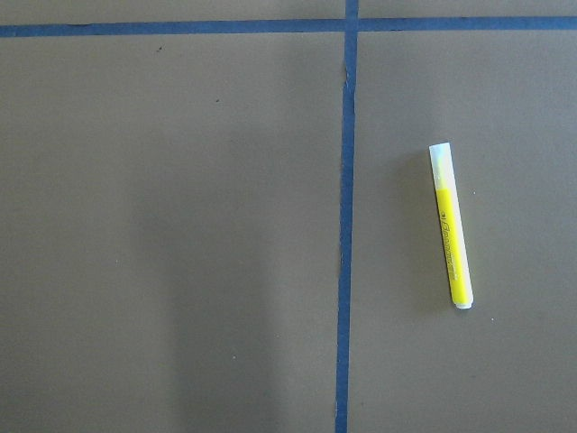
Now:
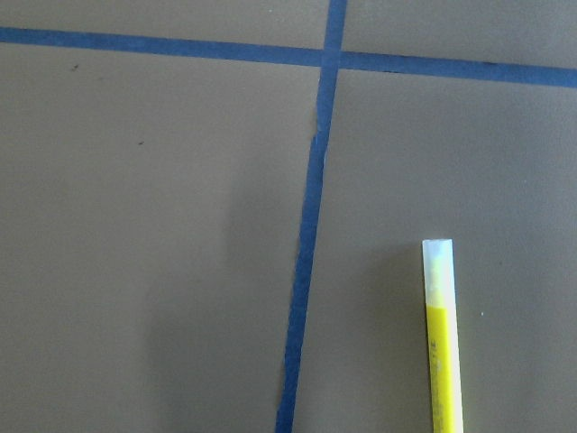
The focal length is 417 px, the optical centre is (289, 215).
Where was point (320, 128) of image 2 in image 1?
[348, 76]
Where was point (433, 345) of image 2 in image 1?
[443, 215]
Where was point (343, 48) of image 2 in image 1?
[359, 16]
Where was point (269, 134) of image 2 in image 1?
[311, 84]
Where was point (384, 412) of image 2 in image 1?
[413, 272]
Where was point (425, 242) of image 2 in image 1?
[431, 147]
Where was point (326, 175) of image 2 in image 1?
[356, 109]
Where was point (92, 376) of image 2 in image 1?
[198, 276]
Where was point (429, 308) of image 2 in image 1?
[438, 191]
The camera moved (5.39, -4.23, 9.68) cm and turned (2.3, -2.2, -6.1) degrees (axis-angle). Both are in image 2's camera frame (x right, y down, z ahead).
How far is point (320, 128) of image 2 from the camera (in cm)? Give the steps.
In image 1: (348, 76)
Lens distortion: small
Without the rotation = (348, 76) rotated by (-2.3, 2.2, 6.1) degrees = (377, 101)
Disparity in x = 377 - 320 = 57 px
Pixels from centre = 377 - 289 = 88 px
Depth = (focal length × move right - pixels from centre × move ahead) / disparity = (417 × 5.39 - 88 × 9.68) / 57 = (2247.63 - 851.84) / 57 = 1395.79 / 57 = 24.5 cm
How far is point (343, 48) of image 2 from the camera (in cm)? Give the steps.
In image 1: (359, 16)
Lens distortion: small
Without the rotation = (359, 16) rotated by (-2.3, 2.2, 6.1) degrees = (394, 44)
Disparity in x = 394 - 343 = 51 px
Pixels from centre = 394 - 289 = 105 px
Depth = (focal length × move right - pixels from centre × move ahead) / disparity = (417 × 5.39 - 105 × 9.68) / 51 = (2247.63 - 1016.4) / 51 = 1231.23 / 51 = 24.1 cm
